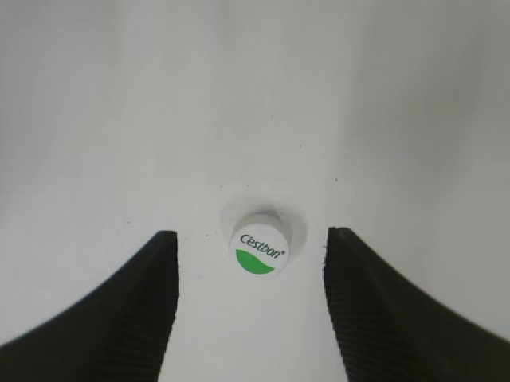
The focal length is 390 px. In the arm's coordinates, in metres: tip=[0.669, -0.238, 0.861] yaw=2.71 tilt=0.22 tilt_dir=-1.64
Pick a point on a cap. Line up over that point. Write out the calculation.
Cap: at (260, 251)
Where the gripper would land: (258, 222)
Gap right in the image: about 0.000 m
Gap up in the image: about -0.012 m
Image right, in the arm's axes = (cos(yaw), sin(yaw)) = (cos(2.71), sin(2.71)) = (-0.908, 0.418)
Image up, in the arm's axes = (-sin(yaw), cos(yaw)) = (-0.418, -0.908)
Move = gap right * image right + gap up * image up = 0.000 * (-0.908, 0.418) + (-0.012) * (-0.418, -0.908) = (0.005, 0.011) m
Target = tip + move = (0.669, -0.238) + (0.005, 0.011) = (0.674, -0.227) m
Length of the move = sqrt(0.005^2 + 0.011^2) = 0.012 m
Lined up already (within 0.02 m)? 0.012 < 0.02, so yes
